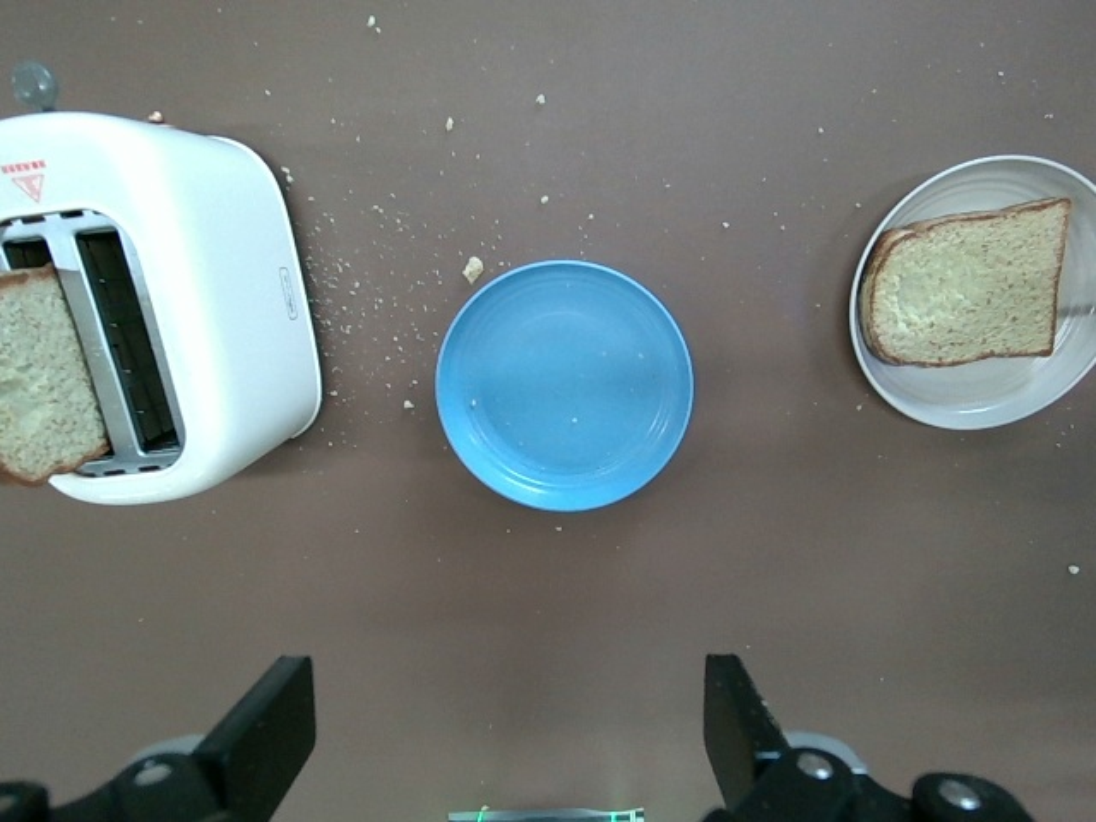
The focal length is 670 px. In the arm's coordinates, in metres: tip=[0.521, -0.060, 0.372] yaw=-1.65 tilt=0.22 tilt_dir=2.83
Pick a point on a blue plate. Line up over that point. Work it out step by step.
Blue plate: pixel (565, 369)
Spot straight below the gripper: (564, 355)
Offset right in the image ≈ 0.001 m
Offset up in the image ≈ -0.011 m
Image right, in the arm's axes = (cos(yaw), sin(yaw)) = (cos(-1.65), sin(-1.65)) = (-0.079, -0.997)
Image up, in the arm's axes = (-sin(yaw), cos(yaw)) = (0.997, -0.079)
Move = offset right × image right + offset up × image up = 0.001 × (-0.079, -0.997) + (-0.011) × (0.997, -0.079) = (-0.011, 0.000) m
New position = tip + move = (0.521, -0.060) + (-0.011, 0.000) = (0.510, -0.060) m
Length of the move = √((-0.011)² + 0.000²) = 0.011 m
Lined up already (within 0.02 m)? 0.011 < 0.02, so yes
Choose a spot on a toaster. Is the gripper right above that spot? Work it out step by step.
Toaster: pixel (158, 221)
Spot straight below the gripper: (564, 355)
Offset right in the image ≈ -0.213 m
Offset up in the image ≈ 0.106 m
Image right, in the arm's axes = (cos(yaw), sin(yaw)) = (cos(-1.65), sin(-1.65)) = (-0.079, -0.997)
Image up, in the arm's axes = (-sin(yaw), cos(yaw)) = (0.997, -0.079)
Move = offset right × image right + offset up × image up = -0.213 × (-0.079, -0.997) + 0.106 × (0.997, -0.079) = (0.123, 0.204) m
New position = tip + move = (0.521, -0.060) + (0.123, 0.204) = (0.644, 0.144) m
Length of the move = √(0.123² + 0.204²) = 0.238 m
Lined up (within 0.02 m)? 0.238 ≥ 0.02, so no
